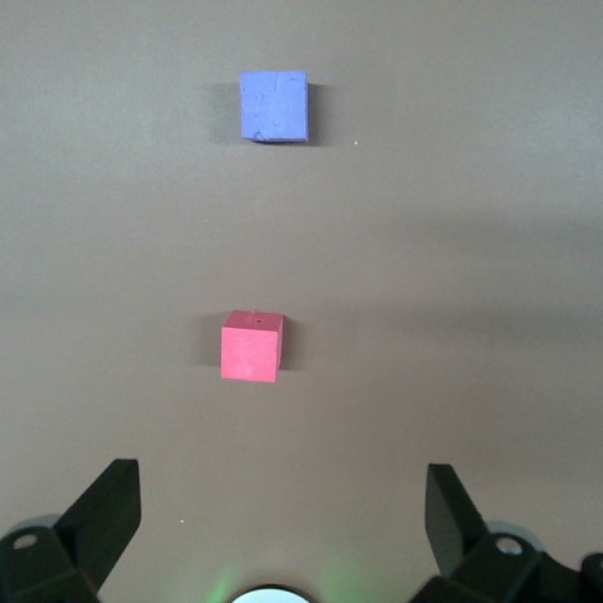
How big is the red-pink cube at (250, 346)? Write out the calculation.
True size ≈ 7.8 cm
Opposite edges: (247, 381), (254, 312)
Size in the image = √((254 − 247)² + (381 − 312)²) = 69 px
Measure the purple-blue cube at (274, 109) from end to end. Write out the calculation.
True size ≈ 6.3 cm
Opposite edges: (274, 70), (274, 142)
Size in the image = 142 − 70 = 72 px
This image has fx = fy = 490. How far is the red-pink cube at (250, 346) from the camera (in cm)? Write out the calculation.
Depth = focal length × true size ÷ size in the image = 490 × 7.8 ÷ 69 = 55.4 cm
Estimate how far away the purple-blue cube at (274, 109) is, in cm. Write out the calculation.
Depth = focal length × true size ÷ size in the image = 490 × 6.3 ÷ 72 = 42.9 cm
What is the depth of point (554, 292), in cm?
55.2
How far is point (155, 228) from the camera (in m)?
0.544
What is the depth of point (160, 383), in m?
0.596
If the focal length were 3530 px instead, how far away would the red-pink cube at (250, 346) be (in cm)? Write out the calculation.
Depth = focal length × true size ÷ size in the image = 3530 × 7.8 ÷ 69 = 399.0 cm
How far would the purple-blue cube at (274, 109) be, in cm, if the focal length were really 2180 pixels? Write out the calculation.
Depth = focal length × true size ÷ size in the image = 2180 × 6.3 ÷ 72 = 190.8 cm
